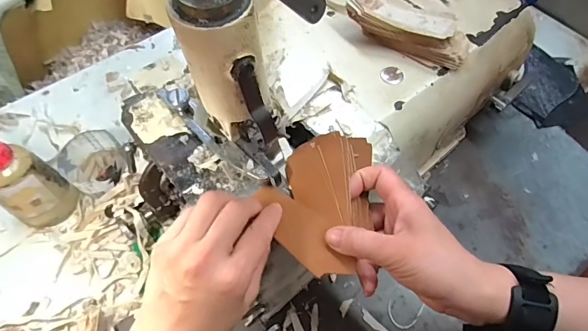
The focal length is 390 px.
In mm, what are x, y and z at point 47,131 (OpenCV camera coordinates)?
(-325, -45, 549)

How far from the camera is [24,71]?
3.696ft

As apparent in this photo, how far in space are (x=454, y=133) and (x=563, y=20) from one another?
325mm

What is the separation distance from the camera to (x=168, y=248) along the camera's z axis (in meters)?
0.271

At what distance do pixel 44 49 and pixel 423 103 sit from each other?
113.3 cm

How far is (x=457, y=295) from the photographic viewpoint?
262 mm

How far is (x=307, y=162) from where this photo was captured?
34.2cm

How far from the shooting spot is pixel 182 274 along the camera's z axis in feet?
0.851

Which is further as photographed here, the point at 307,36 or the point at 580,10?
the point at 580,10

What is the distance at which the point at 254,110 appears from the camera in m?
0.271

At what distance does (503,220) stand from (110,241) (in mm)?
466

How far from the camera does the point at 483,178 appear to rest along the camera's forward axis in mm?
496

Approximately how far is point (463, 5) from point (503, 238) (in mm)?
287

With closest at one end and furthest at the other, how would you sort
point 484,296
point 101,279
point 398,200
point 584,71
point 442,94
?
point 484,296 < point 398,200 < point 442,94 < point 101,279 < point 584,71

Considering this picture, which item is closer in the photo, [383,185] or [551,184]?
[383,185]

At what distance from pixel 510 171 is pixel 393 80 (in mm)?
222

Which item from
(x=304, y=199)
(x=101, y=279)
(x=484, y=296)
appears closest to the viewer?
(x=484, y=296)

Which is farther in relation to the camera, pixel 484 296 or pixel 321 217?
pixel 321 217

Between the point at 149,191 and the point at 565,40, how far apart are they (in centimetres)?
63.2

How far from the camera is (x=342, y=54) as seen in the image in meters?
0.427

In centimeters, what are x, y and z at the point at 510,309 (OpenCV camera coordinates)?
(14.8, 9.9, 26.0)

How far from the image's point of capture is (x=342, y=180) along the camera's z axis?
1.044 ft

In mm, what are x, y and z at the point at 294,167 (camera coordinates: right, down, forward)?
(1, 2, 347)
